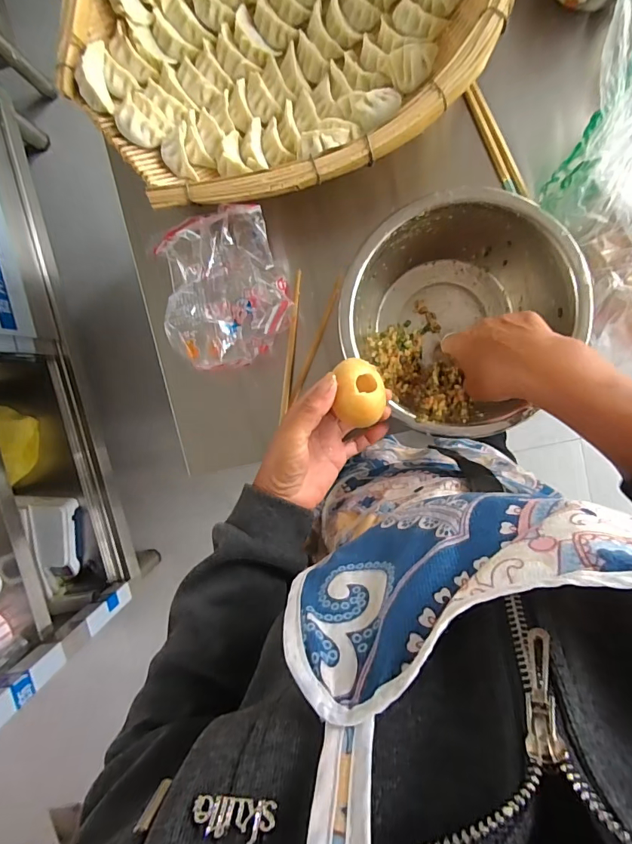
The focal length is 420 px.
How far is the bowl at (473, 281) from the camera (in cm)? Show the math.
Opposite edges: (337, 313), (593, 313)
Real size ≈ 27.6 cm
Size in the image = 593 - 337 = 256 px
Depth = focal length * real size / size in the image = 420 * 27.6 / 256 = 45.3 cm
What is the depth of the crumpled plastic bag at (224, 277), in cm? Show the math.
Opposite edges: (224, 207), (223, 367)
Real size ≈ 18.4 cm
Size in the image = sqrt((224 - 223)^2 + (367 - 207)^2) = 160 px
Depth = focal length * real size / size in the image = 420 * 18.4 / 160 = 48.3 cm
